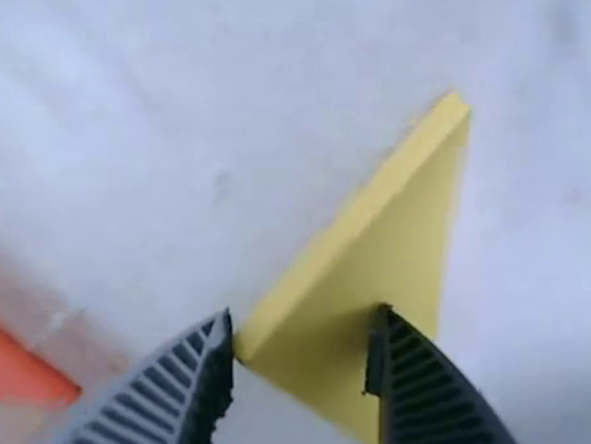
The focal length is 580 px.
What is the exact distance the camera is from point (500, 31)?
10.9 centimetres

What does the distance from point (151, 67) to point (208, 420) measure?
0.215 ft

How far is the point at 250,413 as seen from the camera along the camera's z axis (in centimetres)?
14.3

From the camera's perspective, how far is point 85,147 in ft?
0.380

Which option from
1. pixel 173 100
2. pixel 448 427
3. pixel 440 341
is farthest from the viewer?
pixel 440 341

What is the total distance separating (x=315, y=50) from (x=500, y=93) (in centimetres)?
3.6

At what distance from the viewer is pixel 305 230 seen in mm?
124

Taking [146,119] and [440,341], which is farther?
[440,341]

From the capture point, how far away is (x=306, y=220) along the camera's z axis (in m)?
0.123

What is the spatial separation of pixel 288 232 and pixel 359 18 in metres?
0.045

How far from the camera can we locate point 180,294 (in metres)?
0.129

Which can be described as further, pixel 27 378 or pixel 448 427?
pixel 27 378

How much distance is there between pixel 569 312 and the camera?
5.20 inches

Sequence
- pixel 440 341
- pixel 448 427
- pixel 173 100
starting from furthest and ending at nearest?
pixel 440 341
pixel 173 100
pixel 448 427

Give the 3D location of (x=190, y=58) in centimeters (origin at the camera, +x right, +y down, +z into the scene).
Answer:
(-2.0, -3.1, 11.0)

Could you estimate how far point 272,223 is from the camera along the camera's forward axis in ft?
0.403

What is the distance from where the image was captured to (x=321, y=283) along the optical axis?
0.372ft

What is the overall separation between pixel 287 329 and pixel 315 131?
1.56 inches

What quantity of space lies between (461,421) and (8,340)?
98 mm

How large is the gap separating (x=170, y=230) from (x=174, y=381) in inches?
1.39

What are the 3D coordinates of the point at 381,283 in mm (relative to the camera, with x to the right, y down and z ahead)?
(17, 13, 119)

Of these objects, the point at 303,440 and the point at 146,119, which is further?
the point at 303,440

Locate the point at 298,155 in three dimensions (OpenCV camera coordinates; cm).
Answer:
(0.1, -1.3, 11.7)
